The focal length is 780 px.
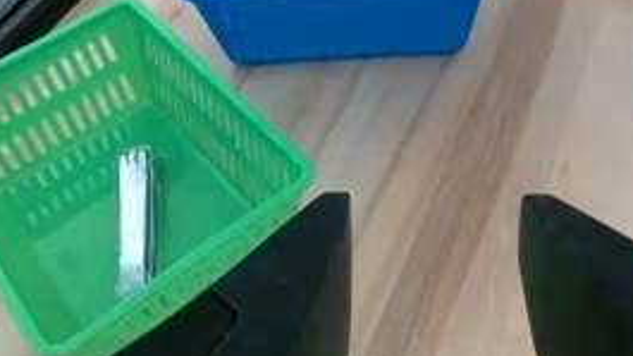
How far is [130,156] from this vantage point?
359 mm

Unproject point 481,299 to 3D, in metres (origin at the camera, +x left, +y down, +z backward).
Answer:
(-0.066, 0.048, -0.312)

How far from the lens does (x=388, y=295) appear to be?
12.51 inches

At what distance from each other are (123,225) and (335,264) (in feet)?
0.872

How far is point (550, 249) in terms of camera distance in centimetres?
8.9

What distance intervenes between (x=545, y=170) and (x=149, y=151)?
18.1 cm

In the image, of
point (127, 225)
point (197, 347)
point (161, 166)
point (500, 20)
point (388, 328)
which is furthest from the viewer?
point (500, 20)

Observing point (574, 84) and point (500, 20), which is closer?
point (574, 84)

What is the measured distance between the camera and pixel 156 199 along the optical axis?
1.166 ft

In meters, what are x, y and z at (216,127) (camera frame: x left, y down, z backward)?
(0.043, -0.023, -0.344)

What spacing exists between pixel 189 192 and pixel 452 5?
0.496 ft

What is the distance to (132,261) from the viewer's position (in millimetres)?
330

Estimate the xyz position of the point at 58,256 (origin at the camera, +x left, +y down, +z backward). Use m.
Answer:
(0.112, 0.033, -0.350)

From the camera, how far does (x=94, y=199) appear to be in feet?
1.206

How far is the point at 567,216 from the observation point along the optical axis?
0.095m

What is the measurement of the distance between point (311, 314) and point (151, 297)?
0.204 metres

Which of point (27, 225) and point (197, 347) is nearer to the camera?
point (197, 347)

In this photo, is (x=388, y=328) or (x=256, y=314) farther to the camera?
(x=388, y=328)

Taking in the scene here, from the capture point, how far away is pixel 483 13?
41.7cm

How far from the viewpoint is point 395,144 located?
36.7cm

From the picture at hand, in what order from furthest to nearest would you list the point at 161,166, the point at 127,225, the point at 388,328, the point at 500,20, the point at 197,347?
the point at 500,20
the point at 161,166
the point at 127,225
the point at 388,328
the point at 197,347

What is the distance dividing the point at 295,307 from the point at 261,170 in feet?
0.819

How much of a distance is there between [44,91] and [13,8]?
0.098 metres
